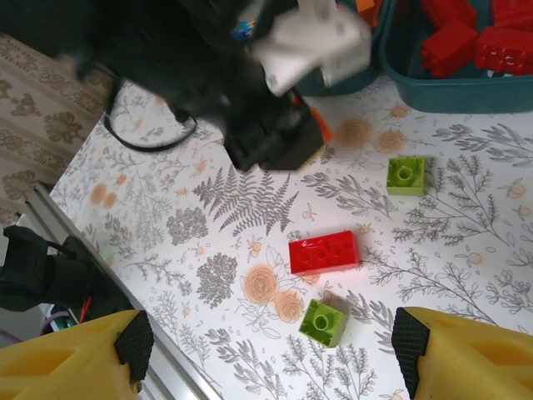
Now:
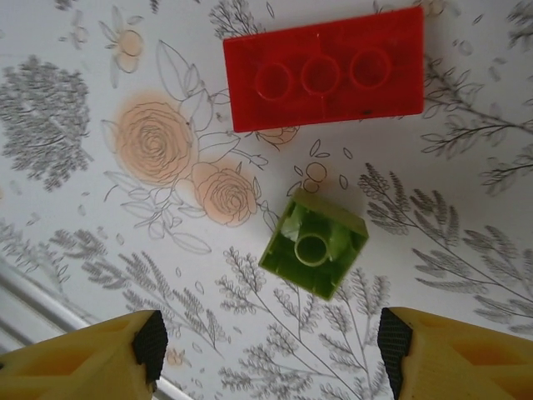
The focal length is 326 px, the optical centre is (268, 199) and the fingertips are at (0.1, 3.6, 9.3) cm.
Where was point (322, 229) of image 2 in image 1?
[325, 313]
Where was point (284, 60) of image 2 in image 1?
[308, 248]
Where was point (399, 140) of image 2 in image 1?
[360, 279]
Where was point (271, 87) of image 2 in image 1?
[304, 257]
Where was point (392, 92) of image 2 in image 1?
[345, 257]
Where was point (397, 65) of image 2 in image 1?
[346, 249]
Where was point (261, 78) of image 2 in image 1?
[301, 254]
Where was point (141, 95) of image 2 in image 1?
[257, 265]
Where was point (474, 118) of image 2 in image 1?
[388, 268]
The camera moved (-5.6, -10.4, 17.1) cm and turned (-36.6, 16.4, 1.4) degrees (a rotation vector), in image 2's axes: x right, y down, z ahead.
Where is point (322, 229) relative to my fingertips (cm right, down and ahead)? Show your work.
Same point in image 1: (325, 313)
Lens distortion: small
Without the rotation = (325, 313) rotated by (36.6, -16.4, -1.4) degrees = (228, 96)
Shift in y = 96 - 229 = -133 px
Pixels from centre = 96 - 199 = -103 px
Depth = (focal length · move down - pixels from centre · move ahead) / shift = (326 · (-10.4) - (-103) · 17.1) / (-133) = (-3390.4 - (-1761.3)) / (-133) = -1629.1 / (-133) = 12.2 cm
Right of the camera = (x - centre x) · depth / focal length = (322 - 268) · 12.2 / 326 = 2.0 cm
Down from the camera = (y - centre y) · depth / focal length = (229 - 199) · 12.2 / 326 = 1.1 cm
Offset = (right, down, depth) - fingertips = (2.0, 1.1, 12.2) - (0.1, 3.6, 9.3) = (1.9, -2.5, 2.9) cm
Between the fingers? no
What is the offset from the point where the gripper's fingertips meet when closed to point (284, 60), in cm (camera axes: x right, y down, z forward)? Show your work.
Same point in image 1: (308, 248)
Lens distortion: small
Without the rotation = (308, 248) rotated by (36.6, -16.4, -1.4) degrees = (208, 23)
Shift in x = 208 - 284 = -76 px
Pixels from centre = 208 - 268 = -60 px
Depth = (focal length · move right - pixels from centre · move ahead) / shift = (326 · (-5.6) - (-60) · 17.1) / (-76) = (-1825.6 - (-1026)) / (-76) = -799.6 / (-76) = 10.5 cm
Right of the camera = (x - centre x) · depth / focal length = (284 - 268) · 10.5 / 326 = 0.5 cm
Down from the camera = (y - centre y) · depth / focal length = (60 - 199) · 10.5 / 326 = -4.5 cm
Offset = (right, down, depth) - fingertips = (0.5, -4.5, 10.5) - (0.1, 3.6, 9.3) = (0.4, -8.1, 1.2) cm
Between the fingers? no
